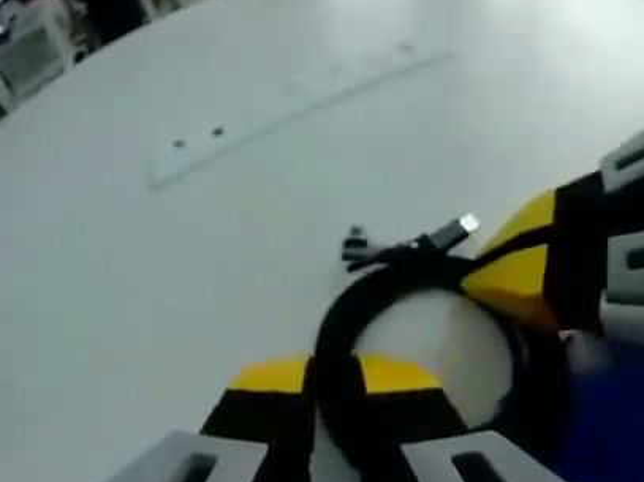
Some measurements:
### Quick one: depth of the spot at column 149, row 5?
The range from the camera to the spot at column 149, row 5 is 186.7 cm.

### Does the spot at column 70, row 111 lie farther from the camera than the spot at column 494, row 188?
yes

### How far into the scene is the spot at column 518, row 75, counting from the camera?
The depth of the spot at column 518, row 75 is 24.3 cm.

### For this image, determine the depth of the spot at column 279, row 242.
The spot at column 279, row 242 is at a depth of 17.9 cm.

### Let me know whether the spot at column 391, row 375 is farther from the camera than 20 cm.
no

### Depth to the spot at column 225, row 49, please.
The distance from the camera to the spot at column 225, row 49 is 35.2 cm.

### How distant is the spot at column 70, row 111 from the spot at column 149, row 5?
The distance from the spot at column 149, row 5 to the spot at column 70, row 111 is 241.5 cm.

### Let me check the distance from the spot at column 518, row 75 to the spot at column 279, row 242.
As the crow flies, the spot at column 518, row 75 to the spot at column 279, row 242 is 26.2 cm.

